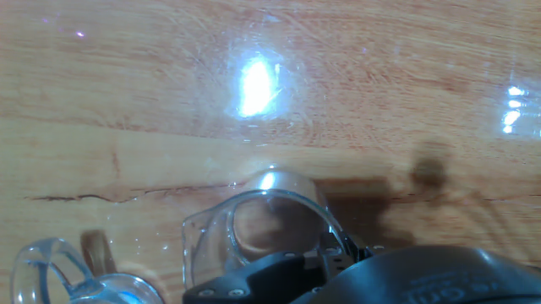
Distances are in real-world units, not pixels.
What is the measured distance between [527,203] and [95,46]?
35.4cm

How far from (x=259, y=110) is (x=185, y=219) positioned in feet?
0.337

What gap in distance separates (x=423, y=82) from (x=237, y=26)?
0.485ft

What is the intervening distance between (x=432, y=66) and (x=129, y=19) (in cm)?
23.2

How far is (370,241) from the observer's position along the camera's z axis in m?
0.301

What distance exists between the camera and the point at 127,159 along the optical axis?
293 mm

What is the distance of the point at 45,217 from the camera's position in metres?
0.293

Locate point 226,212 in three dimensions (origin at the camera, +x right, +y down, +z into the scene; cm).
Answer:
(-3.8, 4.5, 29.4)

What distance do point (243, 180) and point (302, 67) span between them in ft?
0.319

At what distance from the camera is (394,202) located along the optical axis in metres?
0.300

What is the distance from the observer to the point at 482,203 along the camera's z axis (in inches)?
11.88

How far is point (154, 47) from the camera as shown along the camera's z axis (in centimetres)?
28.8

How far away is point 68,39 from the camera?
286mm

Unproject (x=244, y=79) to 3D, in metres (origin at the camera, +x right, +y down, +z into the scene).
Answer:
(-0.024, -0.056, 0.292)

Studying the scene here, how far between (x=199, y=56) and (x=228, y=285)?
0.214 meters

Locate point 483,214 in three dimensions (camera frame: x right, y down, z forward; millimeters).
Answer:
(164, 48, 302)

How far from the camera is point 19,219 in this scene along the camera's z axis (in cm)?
29.2

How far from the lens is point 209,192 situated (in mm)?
296
